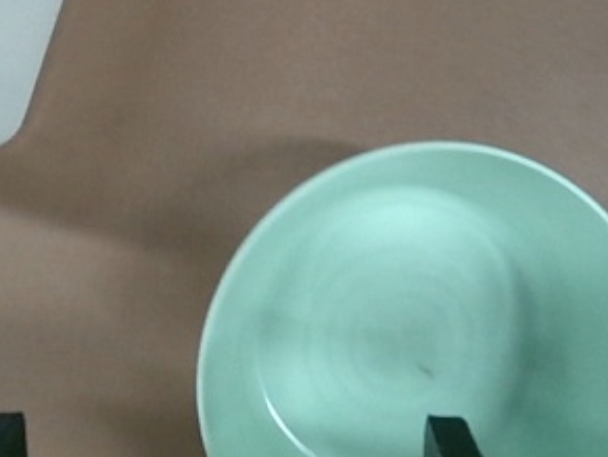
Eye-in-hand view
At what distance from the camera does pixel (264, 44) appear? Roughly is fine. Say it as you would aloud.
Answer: Twenty-four centimetres.
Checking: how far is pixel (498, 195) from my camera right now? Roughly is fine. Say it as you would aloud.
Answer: Twenty-three centimetres.
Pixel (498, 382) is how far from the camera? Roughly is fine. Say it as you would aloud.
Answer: Twenty-five centimetres.
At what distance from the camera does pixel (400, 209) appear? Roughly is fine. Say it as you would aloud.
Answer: Twenty-four centimetres.
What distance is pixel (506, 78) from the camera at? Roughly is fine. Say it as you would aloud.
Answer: Twenty-four centimetres.
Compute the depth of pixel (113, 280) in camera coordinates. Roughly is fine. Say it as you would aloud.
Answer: Twenty-four centimetres.
